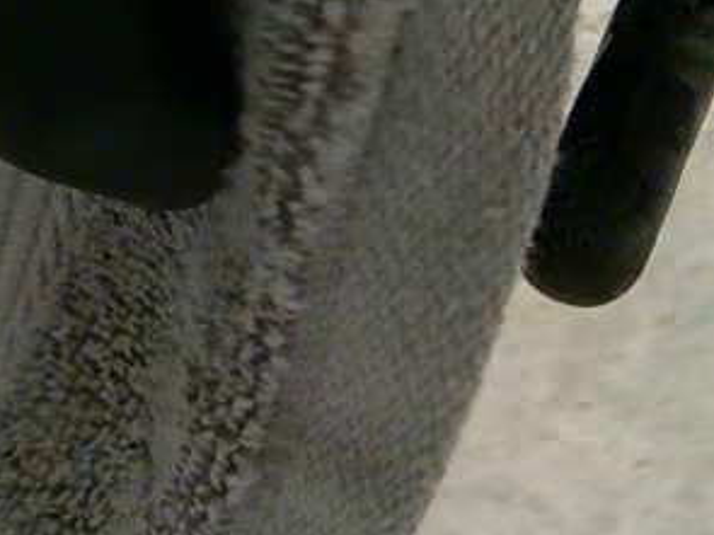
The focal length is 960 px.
Measured from the camera, the surface at (654,417) is twenty-five inches away.
From the viewpoint of this photo, the surface at (693,296) is twenty-five inches away.
Along the camera's viewing axis, the surface at (664,361) is twenty-five inches out.
The distance separating the surface at (606,519) and the surface at (654,417) is roughly three inches.
